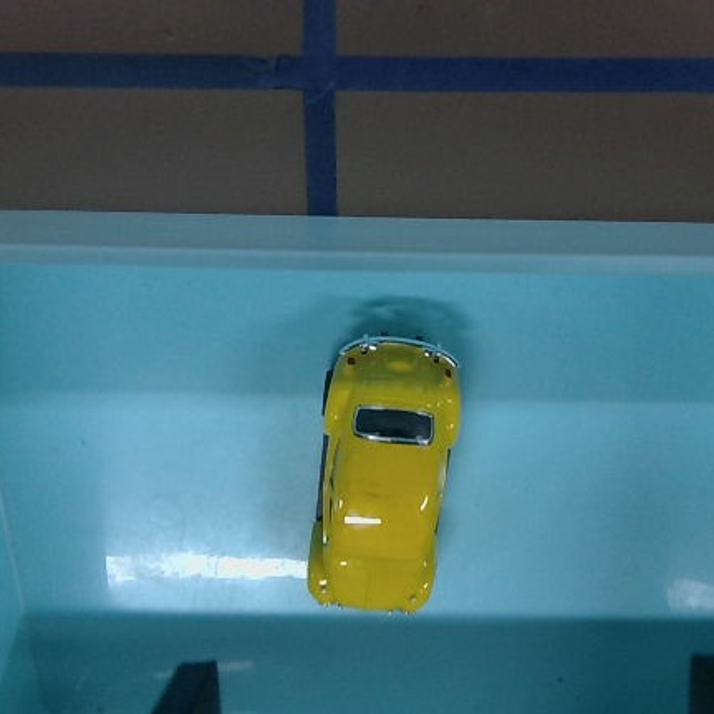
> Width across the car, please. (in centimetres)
approx. 4.4cm
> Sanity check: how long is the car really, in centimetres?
approx. 10.1cm
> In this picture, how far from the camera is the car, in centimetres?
approx. 25.0cm
